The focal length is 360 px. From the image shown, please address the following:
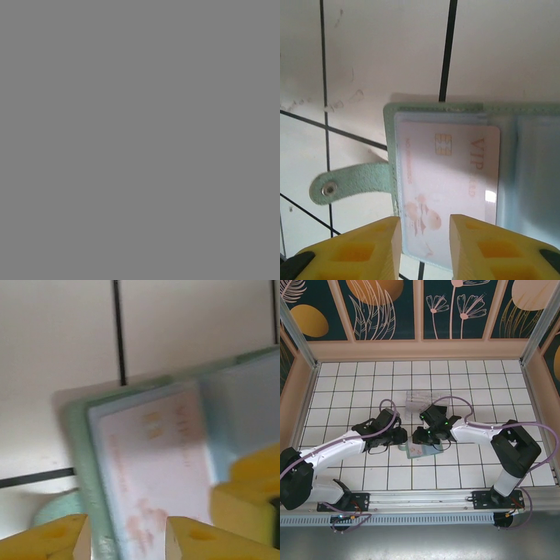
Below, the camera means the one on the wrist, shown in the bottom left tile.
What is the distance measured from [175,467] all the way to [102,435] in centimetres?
4.4

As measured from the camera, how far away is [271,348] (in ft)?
0.699

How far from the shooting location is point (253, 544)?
7.6 cm

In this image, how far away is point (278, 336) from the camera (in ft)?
0.705

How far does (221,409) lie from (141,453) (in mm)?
53

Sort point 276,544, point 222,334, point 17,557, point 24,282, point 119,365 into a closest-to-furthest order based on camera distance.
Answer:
1. point 17,557
2. point 276,544
3. point 24,282
4. point 119,365
5. point 222,334

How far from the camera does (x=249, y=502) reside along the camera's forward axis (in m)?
0.114

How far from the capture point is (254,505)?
0.110 metres

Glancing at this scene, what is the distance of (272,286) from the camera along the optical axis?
0.689ft

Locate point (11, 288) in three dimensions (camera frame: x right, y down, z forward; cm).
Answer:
(-5.4, -5.6, 14.8)

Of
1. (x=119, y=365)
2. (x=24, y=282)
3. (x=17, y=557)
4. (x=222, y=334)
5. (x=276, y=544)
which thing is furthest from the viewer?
(x=222, y=334)

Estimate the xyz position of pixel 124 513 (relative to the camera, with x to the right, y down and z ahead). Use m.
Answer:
(-0.008, 0.046, 0.180)

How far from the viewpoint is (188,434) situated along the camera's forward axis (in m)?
0.192

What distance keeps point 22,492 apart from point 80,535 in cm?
8.8

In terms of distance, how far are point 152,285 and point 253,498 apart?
0.113 m

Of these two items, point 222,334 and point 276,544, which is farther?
point 222,334

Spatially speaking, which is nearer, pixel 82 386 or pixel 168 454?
pixel 82 386

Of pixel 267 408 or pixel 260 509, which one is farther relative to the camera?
pixel 267 408

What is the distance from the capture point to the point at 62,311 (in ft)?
0.520

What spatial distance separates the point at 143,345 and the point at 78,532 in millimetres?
116

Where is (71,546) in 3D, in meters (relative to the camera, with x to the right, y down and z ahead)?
(-0.014, 0.025, 0.073)

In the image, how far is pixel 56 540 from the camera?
0.076m

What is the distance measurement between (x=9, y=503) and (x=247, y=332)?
0.153 meters
